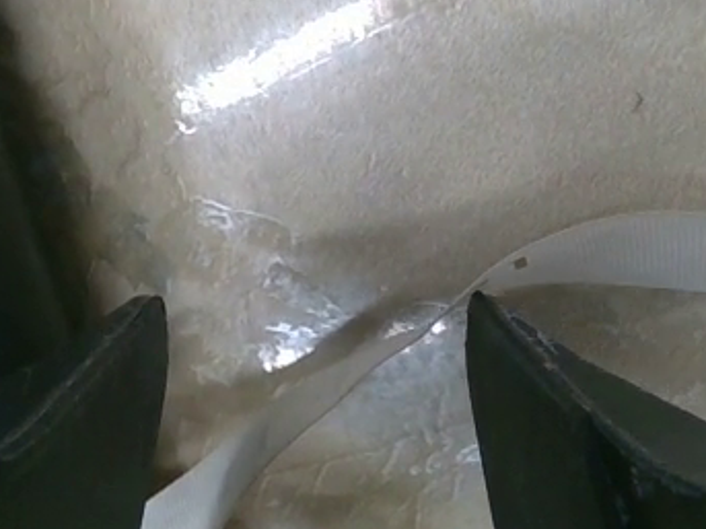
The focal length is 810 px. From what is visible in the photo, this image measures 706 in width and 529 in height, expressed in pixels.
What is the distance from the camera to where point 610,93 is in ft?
0.449

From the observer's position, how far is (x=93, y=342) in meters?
0.117

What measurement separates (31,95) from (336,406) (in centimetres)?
9.8

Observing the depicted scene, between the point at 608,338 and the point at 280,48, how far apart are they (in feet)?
0.270

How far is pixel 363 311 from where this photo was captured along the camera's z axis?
0.167 m

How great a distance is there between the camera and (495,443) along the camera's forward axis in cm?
12.7

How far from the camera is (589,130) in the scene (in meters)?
0.140

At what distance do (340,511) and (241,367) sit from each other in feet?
0.128

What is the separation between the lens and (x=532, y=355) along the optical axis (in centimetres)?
11.4

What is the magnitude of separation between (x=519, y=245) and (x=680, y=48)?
0.143 feet

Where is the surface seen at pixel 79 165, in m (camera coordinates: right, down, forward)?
(-0.063, -0.023, 0.181)

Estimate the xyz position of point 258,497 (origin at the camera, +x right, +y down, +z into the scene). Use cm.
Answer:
(-2.2, 5.4, 19.1)

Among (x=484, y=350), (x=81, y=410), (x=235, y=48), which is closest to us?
(x=81, y=410)

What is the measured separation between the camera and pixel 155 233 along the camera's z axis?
7.06 inches

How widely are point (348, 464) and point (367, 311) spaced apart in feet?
0.119

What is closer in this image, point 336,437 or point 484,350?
point 484,350

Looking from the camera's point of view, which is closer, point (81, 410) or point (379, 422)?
point (81, 410)

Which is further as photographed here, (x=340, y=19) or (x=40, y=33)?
(x=40, y=33)

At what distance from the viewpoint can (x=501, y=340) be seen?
4.91 inches

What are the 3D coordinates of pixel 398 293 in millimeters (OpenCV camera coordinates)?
(9, 6, 163)

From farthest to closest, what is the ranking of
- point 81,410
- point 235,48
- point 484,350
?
point 235,48, point 484,350, point 81,410

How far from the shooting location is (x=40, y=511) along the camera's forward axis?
0.272 ft

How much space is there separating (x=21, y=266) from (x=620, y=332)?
0.117 meters
